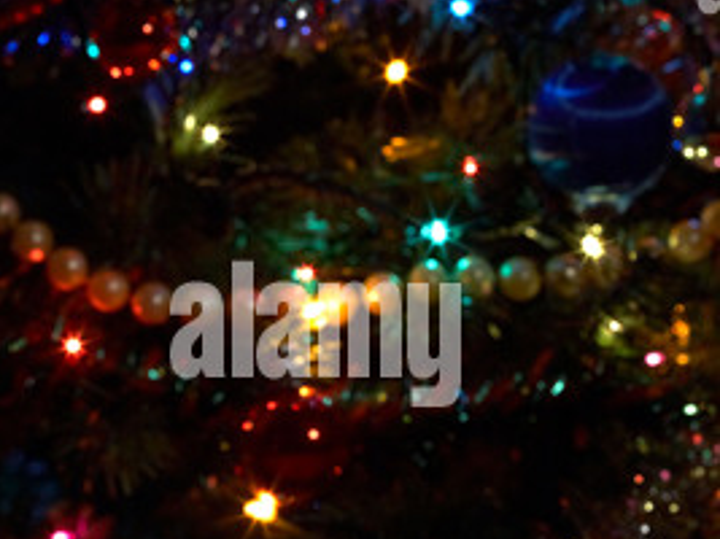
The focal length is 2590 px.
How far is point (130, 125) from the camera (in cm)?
121.6
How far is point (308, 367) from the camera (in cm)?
113.1
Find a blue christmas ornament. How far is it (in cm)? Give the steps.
Pixel: (600, 133)
Edge pixels: (600, 206), (602, 57)
Size in pixels = √((602 − 600)² + (206 − 57)²) = 149 px
Real size ≈ 6.1 cm
Distance from the camera = focal length × real size / size in pixels = 2590 × 6.1 / 149 = 106.0 cm
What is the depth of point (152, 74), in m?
1.115
